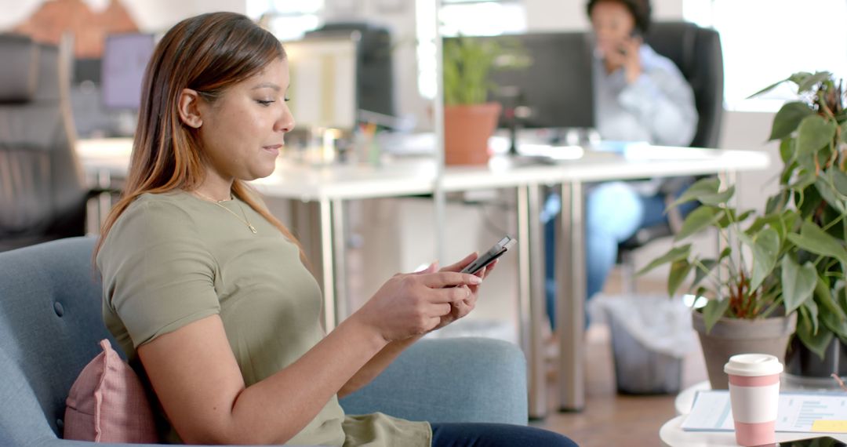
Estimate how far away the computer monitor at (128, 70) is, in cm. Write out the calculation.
Edge pixels: (131, 32), (122, 109)
Actual size ≈ 35.9 cm
Size in the image = √((131 - 122)² + (109 - 32)²) = 78 px
Focal length ≈ 1040 px
Depth = focal length · actual size / size in the image = 1040 · 35.9 / 78 = 478.7 cm
